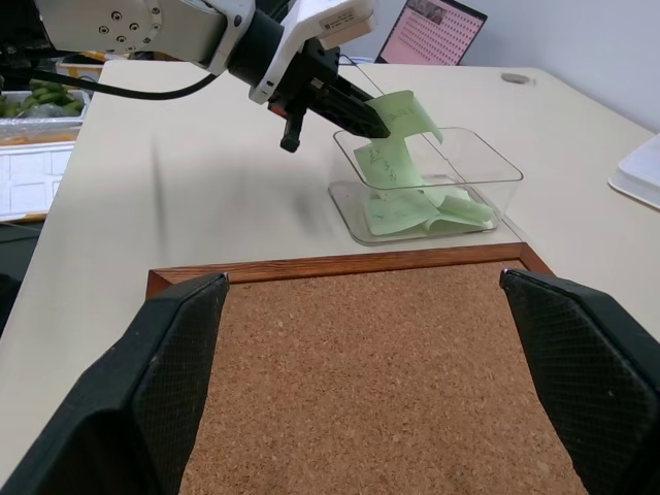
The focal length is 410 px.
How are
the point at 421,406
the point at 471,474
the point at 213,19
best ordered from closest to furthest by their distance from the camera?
the point at 471,474 < the point at 421,406 < the point at 213,19

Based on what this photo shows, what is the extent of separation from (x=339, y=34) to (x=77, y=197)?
250mm

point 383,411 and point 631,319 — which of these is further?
point 383,411

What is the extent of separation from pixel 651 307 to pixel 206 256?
1.096ft

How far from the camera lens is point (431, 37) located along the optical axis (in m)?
0.889

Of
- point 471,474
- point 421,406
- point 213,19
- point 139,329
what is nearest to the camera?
point 139,329

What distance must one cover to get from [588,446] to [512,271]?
40 mm

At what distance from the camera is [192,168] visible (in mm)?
388

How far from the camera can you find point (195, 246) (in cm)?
30.5

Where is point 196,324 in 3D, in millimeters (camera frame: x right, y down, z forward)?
(-24, 14, 76)

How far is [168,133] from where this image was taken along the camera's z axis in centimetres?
43.4

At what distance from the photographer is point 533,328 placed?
0.280 ft

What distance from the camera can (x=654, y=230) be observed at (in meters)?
0.386

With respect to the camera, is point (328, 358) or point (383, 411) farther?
point (328, 358)

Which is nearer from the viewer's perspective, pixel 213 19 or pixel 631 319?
pixel 631 319

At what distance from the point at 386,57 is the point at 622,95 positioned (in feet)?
1.783

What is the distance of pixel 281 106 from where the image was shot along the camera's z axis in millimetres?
313

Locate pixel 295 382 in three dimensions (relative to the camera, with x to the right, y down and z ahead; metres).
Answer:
(-0.016, 0.073, 0.219)

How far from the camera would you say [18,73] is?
25.0 centimetres

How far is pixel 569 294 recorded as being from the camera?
0.076 m

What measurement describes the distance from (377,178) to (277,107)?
0.350ft

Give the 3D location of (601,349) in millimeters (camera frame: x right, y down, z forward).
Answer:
(45, 16, 66)

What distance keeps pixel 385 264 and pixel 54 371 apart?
0.215m
